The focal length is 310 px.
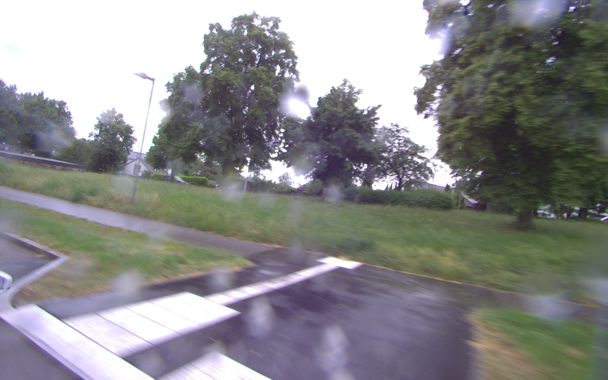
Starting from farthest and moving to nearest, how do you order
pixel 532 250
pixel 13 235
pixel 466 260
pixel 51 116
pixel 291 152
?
pixel 51 116
pixel 291 152
pixel 532 250
pixel 466 260
pixel 13 235

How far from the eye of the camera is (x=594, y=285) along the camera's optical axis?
6.61 metres

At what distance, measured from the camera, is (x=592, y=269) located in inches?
284

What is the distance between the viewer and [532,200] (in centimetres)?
1191

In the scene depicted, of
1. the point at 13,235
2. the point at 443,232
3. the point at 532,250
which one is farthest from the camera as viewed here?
the point at 443,232

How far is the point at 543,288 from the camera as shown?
6.76m

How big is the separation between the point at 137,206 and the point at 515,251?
12465 millimetres

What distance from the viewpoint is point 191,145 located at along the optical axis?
79.2ft

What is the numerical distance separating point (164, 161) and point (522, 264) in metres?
37.4

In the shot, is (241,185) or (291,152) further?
(241,185)

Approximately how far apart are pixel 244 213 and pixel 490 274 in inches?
298

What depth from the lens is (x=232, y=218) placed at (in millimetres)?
10424

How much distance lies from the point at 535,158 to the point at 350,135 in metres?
8.84

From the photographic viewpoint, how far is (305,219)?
1077 cm

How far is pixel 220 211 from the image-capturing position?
10.8m

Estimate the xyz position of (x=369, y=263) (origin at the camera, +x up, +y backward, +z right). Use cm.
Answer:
(-160, -798, 163)

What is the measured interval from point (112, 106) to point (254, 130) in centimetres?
3073

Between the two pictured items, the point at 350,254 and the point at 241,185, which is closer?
the point at 350,254

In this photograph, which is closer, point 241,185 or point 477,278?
point 477,278

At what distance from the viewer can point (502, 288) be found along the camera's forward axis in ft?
22.5

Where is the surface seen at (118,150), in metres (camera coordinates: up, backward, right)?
(6.47, -43.89, -26.26)

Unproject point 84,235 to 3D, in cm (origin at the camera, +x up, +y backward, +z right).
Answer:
(-74, -654, -461)

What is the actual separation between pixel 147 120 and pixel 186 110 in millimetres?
13115
